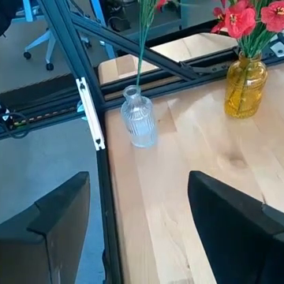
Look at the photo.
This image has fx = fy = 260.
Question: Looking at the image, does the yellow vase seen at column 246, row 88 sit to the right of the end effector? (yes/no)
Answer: Yes

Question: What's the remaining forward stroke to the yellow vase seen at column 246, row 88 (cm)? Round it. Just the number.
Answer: 35

